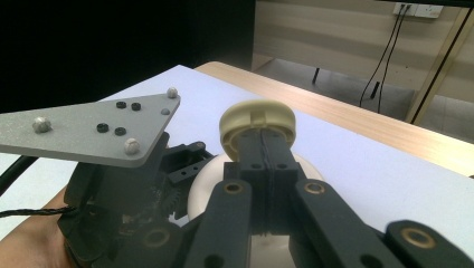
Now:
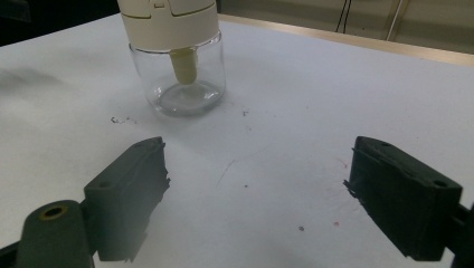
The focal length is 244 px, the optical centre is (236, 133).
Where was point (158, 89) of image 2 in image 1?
out of view
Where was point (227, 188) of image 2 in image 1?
out of view
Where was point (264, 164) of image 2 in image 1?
out of view
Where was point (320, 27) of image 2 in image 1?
[358, 61]
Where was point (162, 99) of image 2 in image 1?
out of view
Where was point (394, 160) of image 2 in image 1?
on the gripper
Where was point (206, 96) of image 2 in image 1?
out of view
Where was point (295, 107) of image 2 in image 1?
out of view
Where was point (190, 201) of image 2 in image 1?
out of view
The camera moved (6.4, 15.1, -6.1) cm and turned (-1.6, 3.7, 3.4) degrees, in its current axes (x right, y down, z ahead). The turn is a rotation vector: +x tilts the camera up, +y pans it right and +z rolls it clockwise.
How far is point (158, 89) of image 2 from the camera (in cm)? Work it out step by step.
Match in image 1: out of view, so can't triangulate
Depth ≈ 22.2 cm
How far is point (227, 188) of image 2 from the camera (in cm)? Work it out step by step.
Match in image 1: out of view, so can't triangulate
Depth ≈ 17.3 cm
